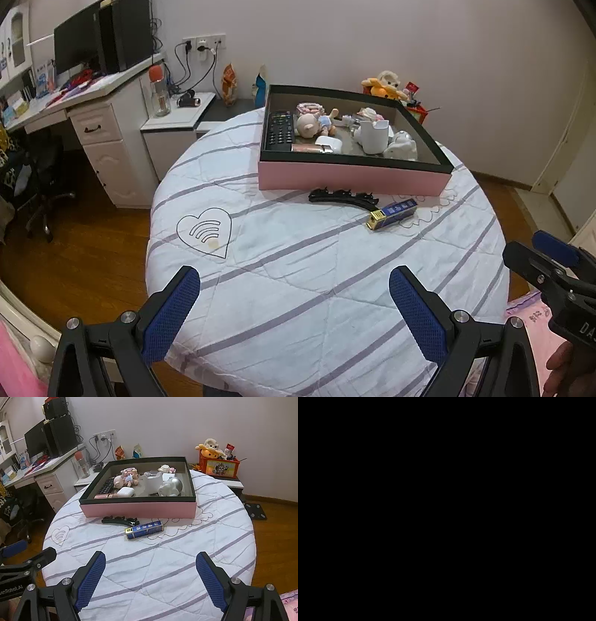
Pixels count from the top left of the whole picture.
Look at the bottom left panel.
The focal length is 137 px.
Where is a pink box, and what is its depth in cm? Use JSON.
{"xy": [138, 510], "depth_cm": 30.5}
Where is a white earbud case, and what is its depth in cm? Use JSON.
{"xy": [125, 492], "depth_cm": 36.3}
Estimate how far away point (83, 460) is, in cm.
105.2
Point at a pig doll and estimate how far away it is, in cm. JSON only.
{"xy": [125, 479], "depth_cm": 40.4}
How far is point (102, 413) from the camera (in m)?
0.95
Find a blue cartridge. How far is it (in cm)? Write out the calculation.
Location: (144, 530)
Endpoints: (125, 534), (162, 525)
Span in pixels = sqrt((162 - 125)**2 + (534 - 525)**2) = 38 px
Actual span ~ 7.8 cm
Distance = focal length * actual span / span in pixels = 137 * 7.8 / 38 = 28.1 cm
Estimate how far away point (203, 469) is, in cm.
100.5
